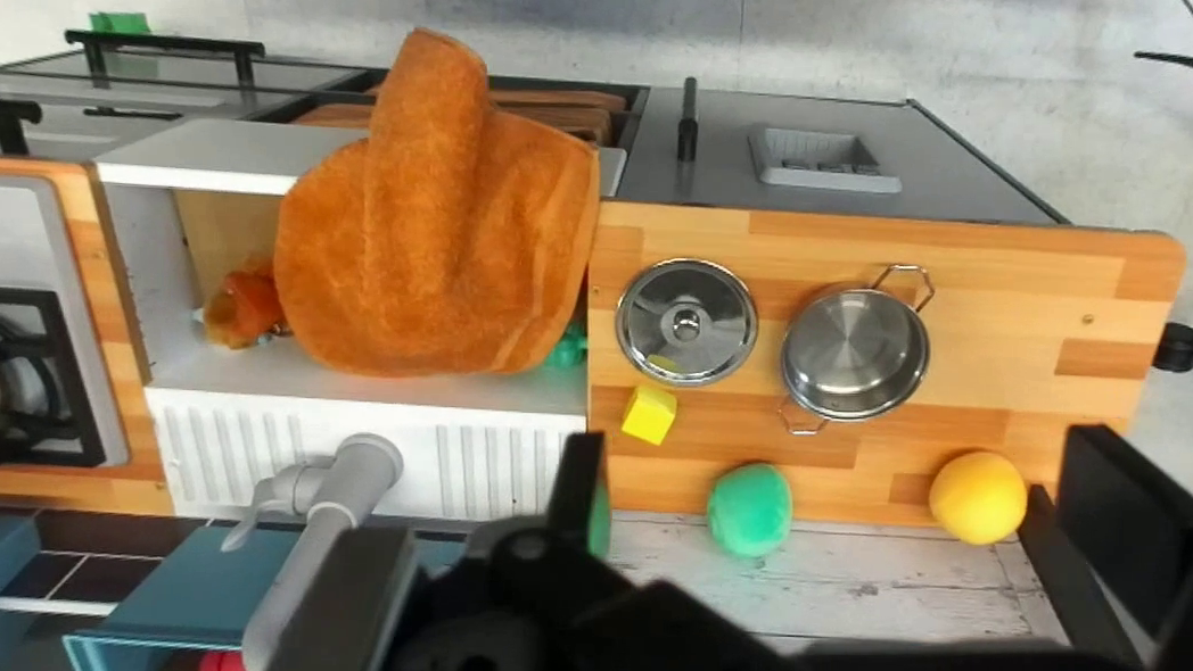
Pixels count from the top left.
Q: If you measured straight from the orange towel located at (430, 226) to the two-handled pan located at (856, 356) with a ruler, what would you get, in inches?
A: 11.5
